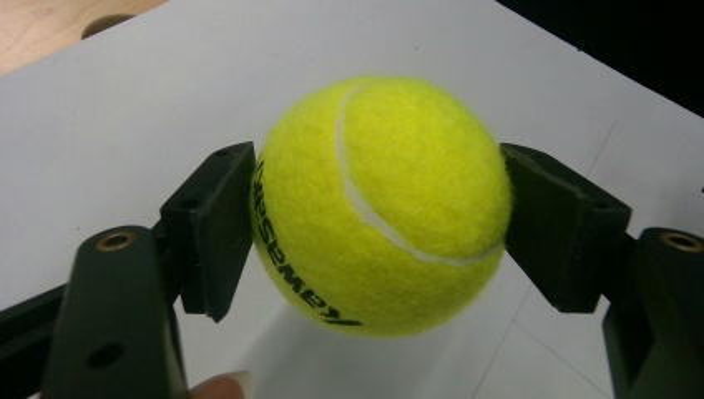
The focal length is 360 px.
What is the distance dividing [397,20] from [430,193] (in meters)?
0.251

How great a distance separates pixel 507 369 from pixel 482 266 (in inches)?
4.42

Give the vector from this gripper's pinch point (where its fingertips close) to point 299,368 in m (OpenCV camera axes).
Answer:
(-0.027, 0.077, 0.047)

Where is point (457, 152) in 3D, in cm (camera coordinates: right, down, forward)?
(2.5, -1.1, 8.5)

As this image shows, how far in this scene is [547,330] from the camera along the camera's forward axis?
0.597 ft

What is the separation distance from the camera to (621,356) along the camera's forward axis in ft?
0.227

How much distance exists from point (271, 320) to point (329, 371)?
0.034 metres

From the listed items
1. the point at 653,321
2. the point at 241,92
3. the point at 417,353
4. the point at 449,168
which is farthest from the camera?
the point at 241,92

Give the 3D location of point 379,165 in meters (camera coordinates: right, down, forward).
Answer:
(0.006, -0.007, 0.079)

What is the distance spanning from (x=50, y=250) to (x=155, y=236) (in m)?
0.127

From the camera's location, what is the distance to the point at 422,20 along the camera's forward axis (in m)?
0.291

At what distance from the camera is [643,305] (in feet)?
0.226

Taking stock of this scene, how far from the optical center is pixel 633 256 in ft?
0.243

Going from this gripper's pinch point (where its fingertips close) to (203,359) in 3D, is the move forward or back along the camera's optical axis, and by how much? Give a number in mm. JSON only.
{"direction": "forward", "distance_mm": 43}

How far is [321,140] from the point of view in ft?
0.269

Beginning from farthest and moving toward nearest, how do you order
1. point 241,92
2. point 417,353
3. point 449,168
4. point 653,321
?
1. point 241,92
2. point 417,353
3. point 449,168
4. point 653,321

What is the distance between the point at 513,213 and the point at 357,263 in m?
0.050

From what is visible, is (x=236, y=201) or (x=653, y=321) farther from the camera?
(x=236, y=201)

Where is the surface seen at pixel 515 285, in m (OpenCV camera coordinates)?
(0.087, 0.045, 0.191)

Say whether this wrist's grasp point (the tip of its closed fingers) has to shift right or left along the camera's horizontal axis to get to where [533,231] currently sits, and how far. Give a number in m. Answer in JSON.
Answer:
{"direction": "right", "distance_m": 0.042}

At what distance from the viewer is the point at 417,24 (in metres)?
0.288

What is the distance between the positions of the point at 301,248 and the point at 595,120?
0.274 meters

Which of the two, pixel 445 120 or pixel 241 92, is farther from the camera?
pixel 241 92

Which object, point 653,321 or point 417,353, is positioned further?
point 417,353

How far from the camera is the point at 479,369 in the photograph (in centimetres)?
16.7

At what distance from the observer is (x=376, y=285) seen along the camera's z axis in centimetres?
8.0

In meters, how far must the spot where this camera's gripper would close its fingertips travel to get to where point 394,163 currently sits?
0.029
